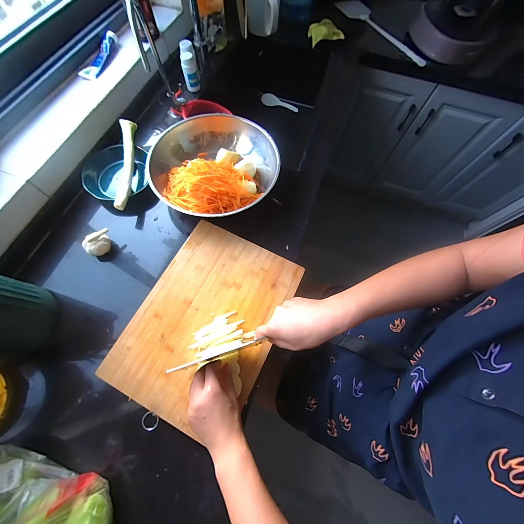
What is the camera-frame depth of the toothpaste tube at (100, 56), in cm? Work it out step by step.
Edges: (115, 34), (85, 79)
True size parallel to the image plane ≈ 14.9 cm
Size in the image = √((115 - 85)² + (79 - 34)²) = 54 px
Focal length ≈ 230 px
Depth = focal length × true size / size in the image = 230 × 14.9 / 54 = 63.5 cm
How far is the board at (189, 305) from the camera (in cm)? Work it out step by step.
Edges: (263, 248), (153, 413)
True size parallel to the image plane ≈ 40.2 cm
Size in the image = √((263 - 153)² + (413 - 248)²) = 198 px
Depth = focal length × true size / size in the image = 230 × 40.2 / 198 = 46.7 cm
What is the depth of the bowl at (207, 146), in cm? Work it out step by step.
Edges: (145, 165), (281, 165)
True size parallel to the image plane ≈ 33.4 cm
Size in the image = 281 - 145 = 136 px
Depth = focal length × true size / size in the image = 230 × 33.4 / 136 = 56.5 cm
